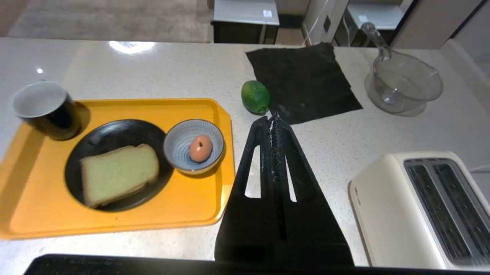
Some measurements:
Could you tell me the width of the egg at pixel 200,148?
4.1cm
What is the depth value of the cream toaster at pixel 425,206?
33.1cm
Where along the depth axis is the egg at pixel 200,148, counting from the camera?
48.1cm
